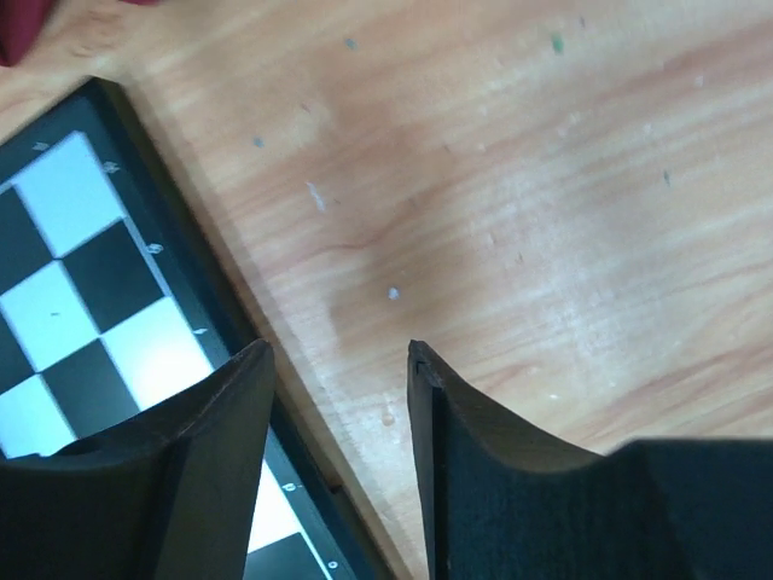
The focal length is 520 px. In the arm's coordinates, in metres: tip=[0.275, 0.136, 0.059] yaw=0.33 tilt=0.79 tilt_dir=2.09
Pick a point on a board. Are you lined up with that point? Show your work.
Board: pixel (39, 325)
Where the gripper would land if lowered straight down: (365, 331)
Offset right in the picture ≈ -0.119 m
Offset up in the picture ≈ 0.002 m
Picture right, in the arm's axes = (cos(yaw), sin(yaw)) = (cos(0.33), sin(0.33)) = (0.946, 0.324)
Picture up, in the arm's axes = (-sin(yaw), cos(yaw)) = (-0.324, 0.946)
Move = offset right × picture right + offset up × picture up = -0.119 × (0.946, 0.324) + 0.002 × (-0.324, 0.946) = (-0.113, -0.037) m
Target = tip + move = (0.275, 0.136) + (-0.113, -0.037) = (0.162, 0.099) m
Distance to move = √((-0.113)² + (-0.037)²) = 0.119 m
Lined up (within 0.02 m)? 0.119 ≥ 0.02, so no
